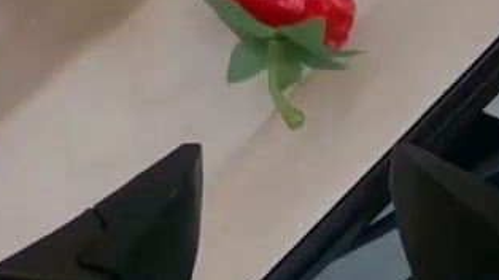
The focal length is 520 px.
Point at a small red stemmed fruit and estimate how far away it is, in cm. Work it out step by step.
Location: (285, 7)
Endpoints: (234, 48), (355, 11)
Span in pixels = √((355 − 234)² + (48 − 11)²) = 127 px
Real span ≈ 3.1 cm
Depth = focal length × real span / span in pixels = 520 × 3.1 / 127 = 12.7 cm
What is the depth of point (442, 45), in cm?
17.4
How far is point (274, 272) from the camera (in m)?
0.194
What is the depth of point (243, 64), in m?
0.131
